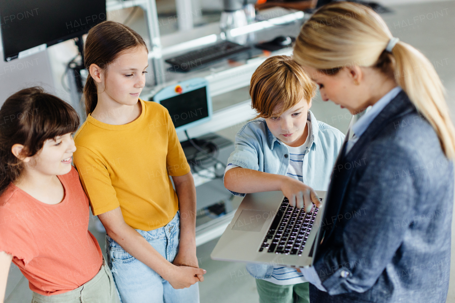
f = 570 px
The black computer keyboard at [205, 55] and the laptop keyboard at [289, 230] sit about 1.2 m from each other.
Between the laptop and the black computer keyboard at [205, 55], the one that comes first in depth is the laptop.
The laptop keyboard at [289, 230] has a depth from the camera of 1.3 m.
